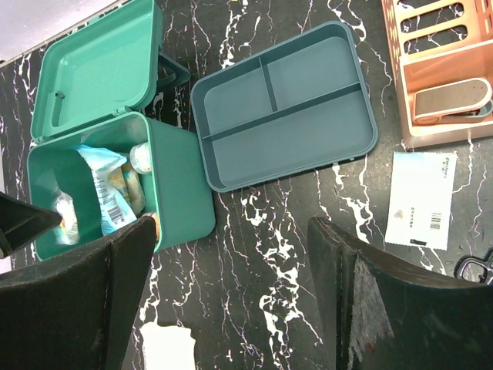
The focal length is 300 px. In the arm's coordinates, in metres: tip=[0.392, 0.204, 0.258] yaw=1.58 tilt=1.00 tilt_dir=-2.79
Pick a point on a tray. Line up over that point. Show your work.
Tray: pixel (285, 112)
Where the gripper would land: (327, 207)
Gap right in the picture ≈ -0.047 m
Gap up in the picture ≈ 0.117 m
Picture right, in the arm's axes = (cos(yaw), sin(yaw)) = (cos(1.58), sin(1.58)) = (-0.009, 1.000)
Picture up, in the arm's axes = (-sin(yaw), cos(yaw)) = (-1.000, -0.009)
Move = gap right · picture right + gap up · picture up = -0.047 · (-0.009, 1.000) + 0.117 · (-1.000, -0.009) = (-0.117, -0.048) m
Target = tip + move = (0.392, 0.204) + (-0.117, -0.048) = (0.275, 0.156) m
Length of the move = √((-0.117)² + (-0.048)²) = 0.126 m
Lined up to begin with (within 0.02 m)? 0.126 ≥ 0.02, so no
